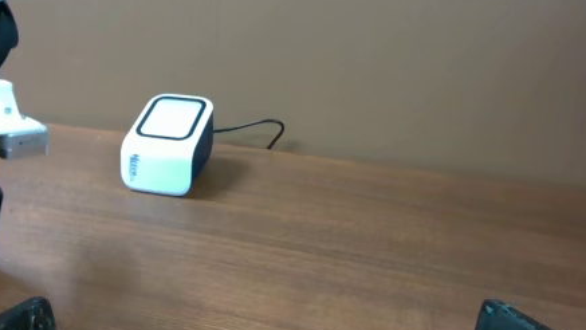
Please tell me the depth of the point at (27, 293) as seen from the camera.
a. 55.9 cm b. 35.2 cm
b. 35.2 cm

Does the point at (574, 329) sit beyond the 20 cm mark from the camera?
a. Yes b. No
a. Yes

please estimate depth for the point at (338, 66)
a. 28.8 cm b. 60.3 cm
b. 60.3 cm

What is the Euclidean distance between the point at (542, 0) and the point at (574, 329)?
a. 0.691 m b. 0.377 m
b. 0.377 m

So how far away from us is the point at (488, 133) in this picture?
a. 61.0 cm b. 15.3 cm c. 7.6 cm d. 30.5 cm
a. 61.0 cm

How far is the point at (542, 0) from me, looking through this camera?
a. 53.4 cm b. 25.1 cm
a. 53.4 cm

